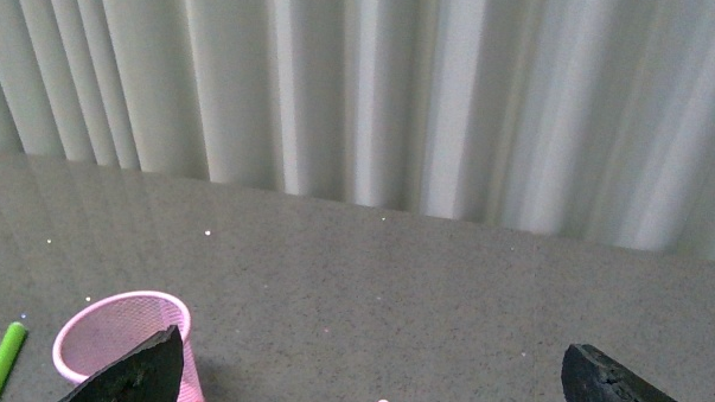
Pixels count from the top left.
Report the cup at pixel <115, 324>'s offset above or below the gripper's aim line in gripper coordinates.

16.2 cm down

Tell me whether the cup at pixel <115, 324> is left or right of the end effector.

left

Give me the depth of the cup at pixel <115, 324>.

~35.9 cm

